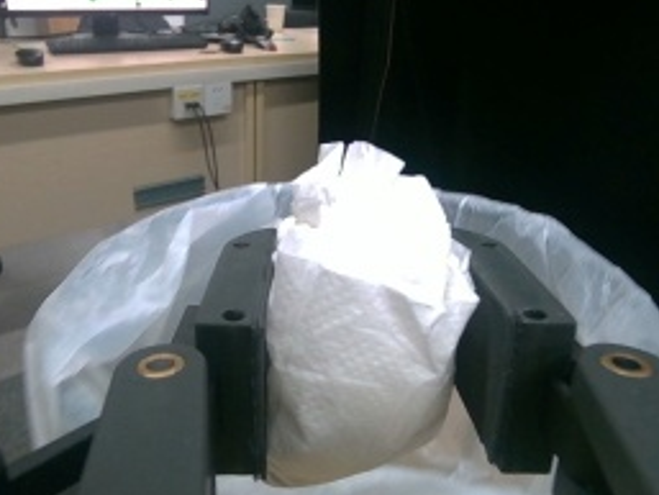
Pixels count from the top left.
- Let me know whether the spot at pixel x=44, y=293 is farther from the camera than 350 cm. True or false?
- False.
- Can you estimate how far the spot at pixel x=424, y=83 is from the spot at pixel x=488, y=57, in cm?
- It comes to 17.5 cm.
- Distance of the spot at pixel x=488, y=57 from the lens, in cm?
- 129.7 cm, roughly.
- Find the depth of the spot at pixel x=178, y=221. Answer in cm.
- I'd say 26.1 cm.
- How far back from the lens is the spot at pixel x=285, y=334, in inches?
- The camera is 3.5 in from the spot at pixel x=285, y=334.
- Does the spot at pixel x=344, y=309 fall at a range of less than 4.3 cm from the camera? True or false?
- False.
